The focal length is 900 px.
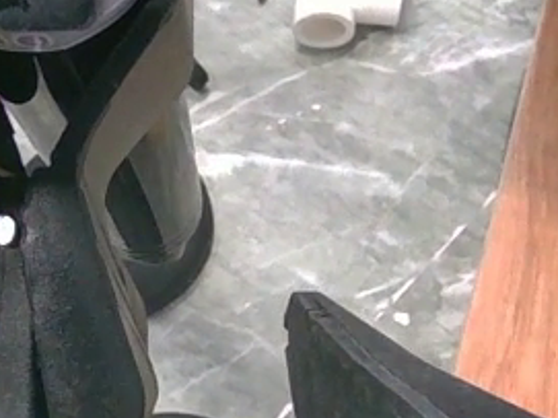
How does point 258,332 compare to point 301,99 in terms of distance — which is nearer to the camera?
point 258,332

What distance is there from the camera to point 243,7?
21.16 inches

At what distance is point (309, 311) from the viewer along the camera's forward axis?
13.9cm

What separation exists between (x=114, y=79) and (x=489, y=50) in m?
0.442

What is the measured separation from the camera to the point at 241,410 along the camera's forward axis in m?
0.423

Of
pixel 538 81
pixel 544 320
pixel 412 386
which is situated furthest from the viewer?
pixel 538 81

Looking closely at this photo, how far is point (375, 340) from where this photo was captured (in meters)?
0.124

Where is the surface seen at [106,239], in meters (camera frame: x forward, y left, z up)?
(0.121, 0.024, -0.004)

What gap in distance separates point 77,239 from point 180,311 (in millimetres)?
334

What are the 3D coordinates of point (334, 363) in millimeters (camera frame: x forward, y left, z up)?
(121, -7, -20)

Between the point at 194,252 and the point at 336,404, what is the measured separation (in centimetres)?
33.3

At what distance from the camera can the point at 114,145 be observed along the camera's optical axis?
12.4 cm

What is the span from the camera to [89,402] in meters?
0.111

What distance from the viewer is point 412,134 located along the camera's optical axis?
0.499m

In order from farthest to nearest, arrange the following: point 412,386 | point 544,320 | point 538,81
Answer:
point 538,81 → point 544,320 → point 412,386

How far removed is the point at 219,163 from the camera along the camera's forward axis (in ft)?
1.593

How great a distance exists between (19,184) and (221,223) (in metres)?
0.352

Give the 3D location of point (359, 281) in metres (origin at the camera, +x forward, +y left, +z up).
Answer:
(0.457, -0.037, -0.035)

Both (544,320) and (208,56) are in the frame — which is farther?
(208,56)

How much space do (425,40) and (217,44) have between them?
0.383 ft

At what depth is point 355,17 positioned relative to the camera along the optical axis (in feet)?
1.672
